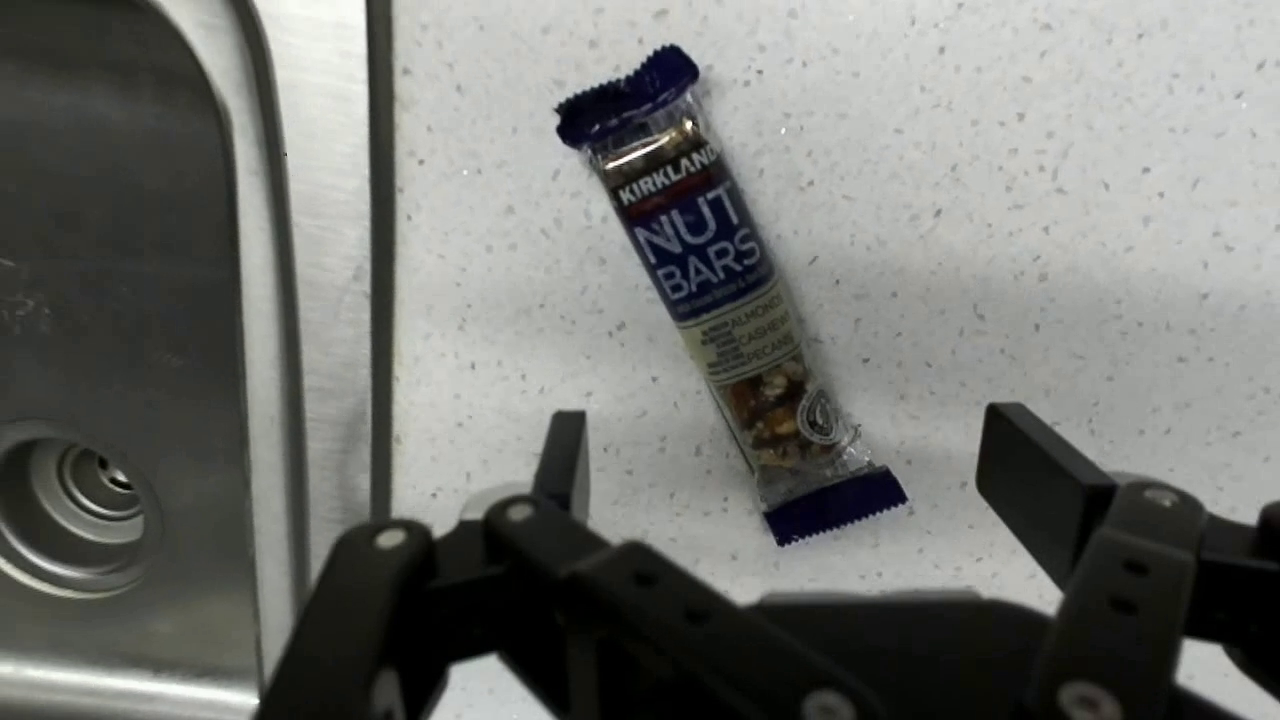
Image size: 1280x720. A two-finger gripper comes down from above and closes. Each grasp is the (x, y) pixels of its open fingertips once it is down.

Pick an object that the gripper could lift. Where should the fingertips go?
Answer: [[659, 362], [820, 282]]

